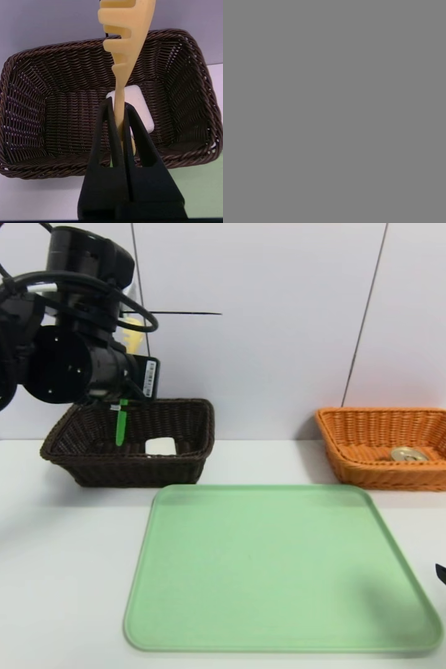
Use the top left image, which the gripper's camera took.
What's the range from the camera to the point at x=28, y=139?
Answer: The distance from the camera to the point at x=28, y=139 is 12.6 inches.
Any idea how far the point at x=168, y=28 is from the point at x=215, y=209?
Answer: A string stretched from the point at x=168, y=28 to the point at x=215, y=209 would measure 10.8 inches.
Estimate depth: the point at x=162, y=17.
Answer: From the viewpoint of this photo, the point at x=162, y=17 is 11.6 inches away.
